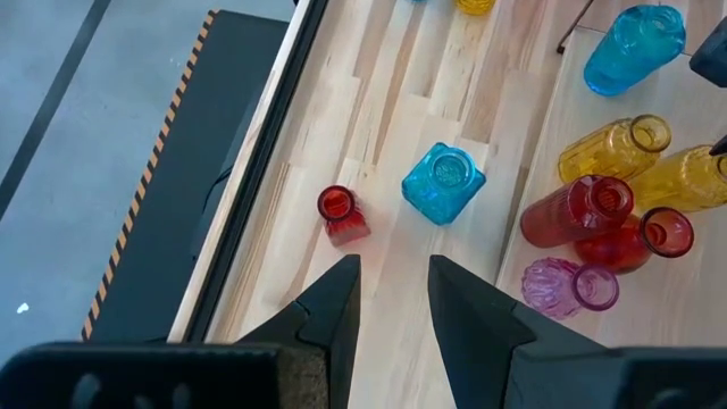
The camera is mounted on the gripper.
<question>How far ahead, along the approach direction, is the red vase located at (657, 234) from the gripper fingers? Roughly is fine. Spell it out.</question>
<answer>nineteen centimetres</answer>
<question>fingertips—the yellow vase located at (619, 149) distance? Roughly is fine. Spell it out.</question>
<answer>thirty-two centimetres</answer>
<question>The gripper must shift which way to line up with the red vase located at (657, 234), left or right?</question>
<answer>right</answer>
